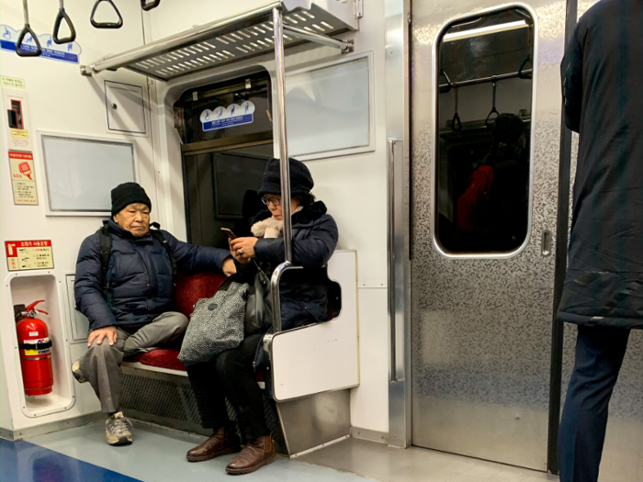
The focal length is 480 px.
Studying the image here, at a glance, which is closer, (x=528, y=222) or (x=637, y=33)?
(x=637, y=33)

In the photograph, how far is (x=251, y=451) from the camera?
2.38 metres

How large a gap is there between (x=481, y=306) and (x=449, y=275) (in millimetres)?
218

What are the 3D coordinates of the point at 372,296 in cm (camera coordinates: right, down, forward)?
(29, 31, 270)

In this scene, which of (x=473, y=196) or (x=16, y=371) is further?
(x=16, y=371)

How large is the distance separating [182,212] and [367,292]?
184cm

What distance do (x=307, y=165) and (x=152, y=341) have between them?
1.46 meters

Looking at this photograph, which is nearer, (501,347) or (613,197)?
(613,197)

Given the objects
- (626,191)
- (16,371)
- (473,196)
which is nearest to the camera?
(626,191)

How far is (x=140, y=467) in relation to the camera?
8.15 feet

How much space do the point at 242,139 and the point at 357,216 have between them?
121cm

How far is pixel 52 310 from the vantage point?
10.4 feet

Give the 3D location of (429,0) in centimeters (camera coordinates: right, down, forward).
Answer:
(56, -124, 247)

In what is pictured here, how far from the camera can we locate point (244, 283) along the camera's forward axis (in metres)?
2.56

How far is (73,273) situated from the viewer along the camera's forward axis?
3.20 meters

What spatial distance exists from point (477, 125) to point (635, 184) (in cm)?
111

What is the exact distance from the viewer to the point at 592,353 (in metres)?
1.38

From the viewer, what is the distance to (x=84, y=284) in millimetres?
3002

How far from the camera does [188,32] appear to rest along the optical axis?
263 cm

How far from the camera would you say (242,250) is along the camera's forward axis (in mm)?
2514

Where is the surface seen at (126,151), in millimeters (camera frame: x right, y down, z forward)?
(-1445, -660, 3535)

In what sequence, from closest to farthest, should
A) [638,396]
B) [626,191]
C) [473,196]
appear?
[626,191] → [638,396] → [473,196]

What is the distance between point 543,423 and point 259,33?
2.54 m
